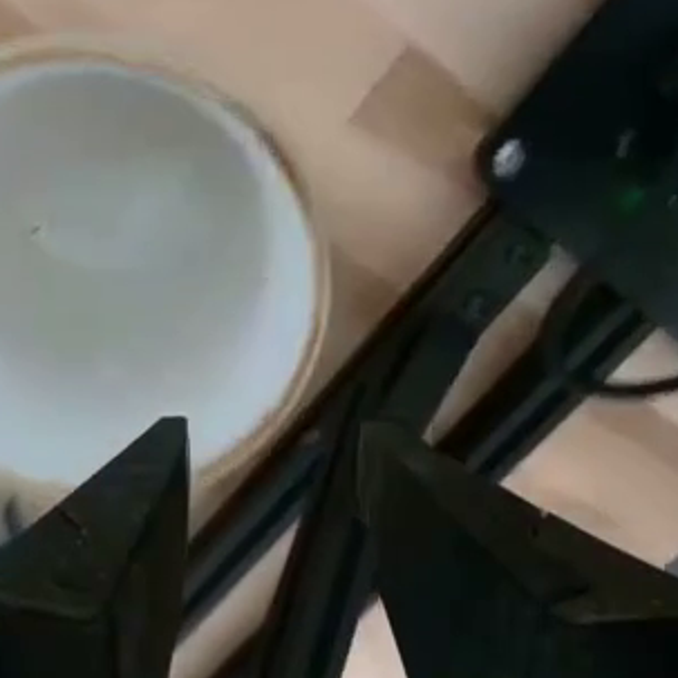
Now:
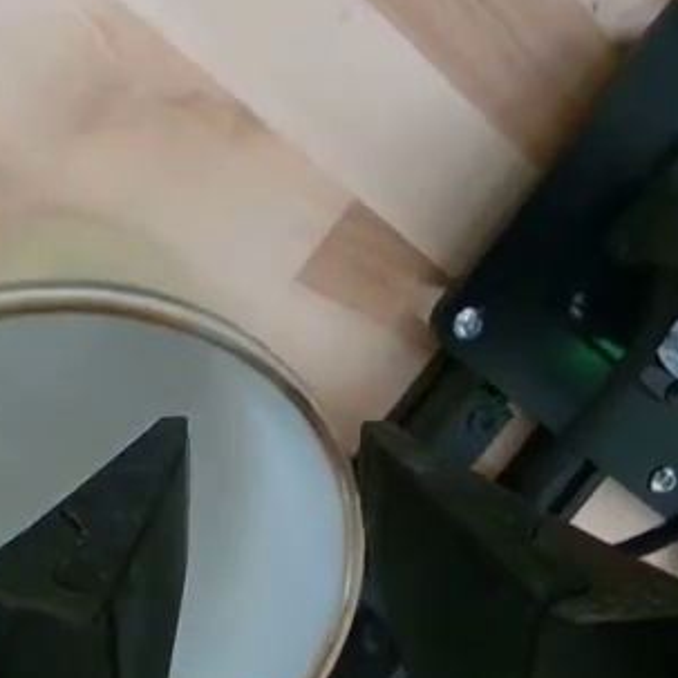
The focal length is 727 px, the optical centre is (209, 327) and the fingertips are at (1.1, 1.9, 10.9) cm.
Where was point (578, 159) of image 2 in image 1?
out of view
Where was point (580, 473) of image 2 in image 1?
[627, 323]
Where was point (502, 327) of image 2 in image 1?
[546, 168]
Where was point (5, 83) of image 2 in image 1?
out of view
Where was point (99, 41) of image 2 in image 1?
out of view
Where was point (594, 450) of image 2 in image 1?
[643, 300]
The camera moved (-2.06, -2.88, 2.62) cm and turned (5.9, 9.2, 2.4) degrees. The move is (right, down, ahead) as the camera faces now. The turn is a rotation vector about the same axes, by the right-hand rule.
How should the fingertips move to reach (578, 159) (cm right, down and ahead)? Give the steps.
In image 1: out of view, so can't triangulate
Depth ≈ 19.9 cm
Right of the camera = (x - centre x) · depth / focal length = (578 - 209) · 19.9 / 727 = 10.1 cm
Down from the camera = (y - centre y) · depth / focal length = (159 - 327) · 19.9 / 727 = -4.6 cm
Offset = (right, down, depth) - fingertips = (10.1, -4.6, 19.9) - (1.1, 1.9, 10.9) = (9.0, -6.5, 9.0) cm
Between the fingers? no
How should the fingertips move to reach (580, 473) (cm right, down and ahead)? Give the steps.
In image 1: (627, 323)
Lens distortion: small
Corrected for the turn = (627, 323) rotated by (-5.9, -9.2, -2.4) degrees = (486, 382)
Shift in x = 486 - 580 = -94 px
Pixels from centre = 486 - 209 = 277 px
Depth = (focal length · move right - pixels from centre · move ahead) / shift = (727 · (-2.06) - 277 · 2.62) / (-94) = (-1497.62 - 725.74) / (-94) = -2223.36 / (-94) = 23.7 cm
Right of the camera = (x - centre x) · depth / focal length = (580 - 209) · 23.7 / 727 = 12.1 cm
Down from the camera = (y - centre y) · depth / focal length = (473 - 327) · 23.7 / 727 = 4.8 cm
Offset = (right, down, depth) - fingertips = (12.1, 4.8, 23.7) - (1.1, 1.9, 10.9) = (11.0, 2.9, 12.8) cm
Between the fingers? no
